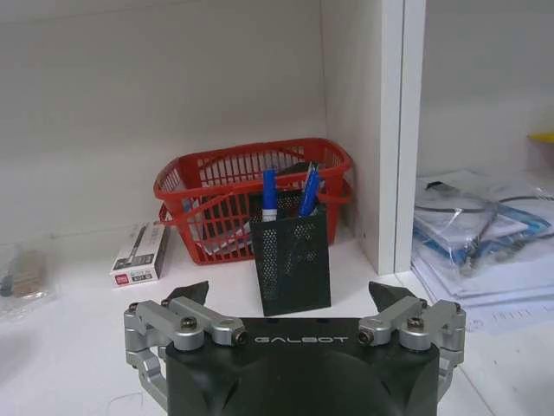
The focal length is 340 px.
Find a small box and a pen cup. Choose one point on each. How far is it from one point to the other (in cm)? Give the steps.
Small box: pixel (139, 262), depth ~ 44.1 cm
Pen cup: pixel (291, 246), depth ~ 32.1 cm
Gap in the image plane ~ 19.4 cm
Depth gap = 44.1 - 32.1 = 12.0 cm
Total distance = sqrt(gap in the image plane**2 + depth gap**2) = sqrt(19.4**2 + 12.0**2) = 22.8 cm
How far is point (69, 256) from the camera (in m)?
0.524
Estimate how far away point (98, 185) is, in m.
0.560
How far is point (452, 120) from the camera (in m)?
0.571
